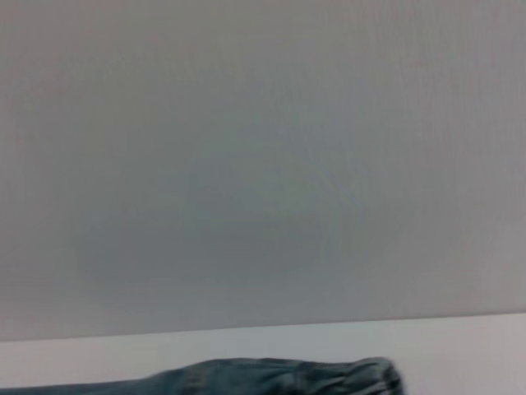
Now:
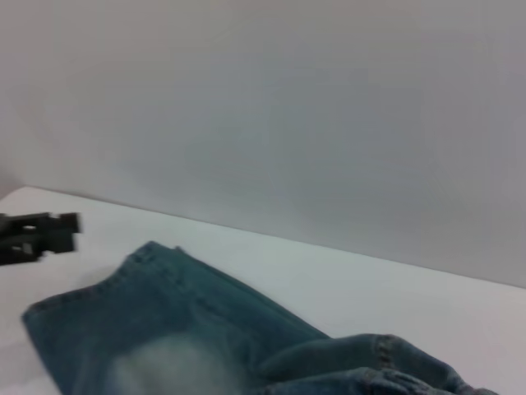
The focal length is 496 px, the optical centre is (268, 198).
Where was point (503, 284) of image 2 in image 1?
[330, 323]
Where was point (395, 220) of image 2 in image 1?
[206, 270]
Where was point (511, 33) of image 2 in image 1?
[271, 20]
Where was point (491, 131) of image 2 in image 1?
[277, 135]
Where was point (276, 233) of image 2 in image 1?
[73, 328]
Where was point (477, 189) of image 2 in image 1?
[279, 209]
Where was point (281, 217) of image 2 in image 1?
[76, 303]
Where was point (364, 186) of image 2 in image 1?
[164, 233]
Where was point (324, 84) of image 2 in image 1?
[96, 109]
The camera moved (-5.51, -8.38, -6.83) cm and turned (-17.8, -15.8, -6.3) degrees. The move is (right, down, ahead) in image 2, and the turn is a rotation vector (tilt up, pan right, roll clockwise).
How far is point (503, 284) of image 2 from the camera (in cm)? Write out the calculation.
Match in image 1: (330, 323)
Lens distortion: small
With the camera's turn undone = (330, 323) rotated by (17.8, 15.8, 6.3) degrees = (468, 183)
Disparity in y = 183 - 284 = -101 px
Pixels from centre = 183 - 198 = -15 px
Depth = (focal length · move down - pixels from centre · move ahead) / disparity = (496 · (-8.38) - (-15) · (-6.83)) / (-101) = (-4156.48 - 102.45) / (-101) = -4258.93 / (-101) = 42.2 cm
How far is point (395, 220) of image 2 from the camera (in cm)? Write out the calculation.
Match in image 1: (206, 270)
Lens distortion: small
With the camera's turn undone = (206, 270) rotated by (17.8, 15.8, 6.3) degrees = (346, 114)
Disparity in y = 114 - 220 = -106 px
Pixels from centre = 114 - 198 = -84 px
Depth = (focal length · move down - pixels from centre · move ahead) / disparity = (496 · (-8.38) - (-84) · (-6.83)) / (-106) = (-4156.48 - 573.72) / (-106) = -4730.2 / (-106) = 44.6 cm
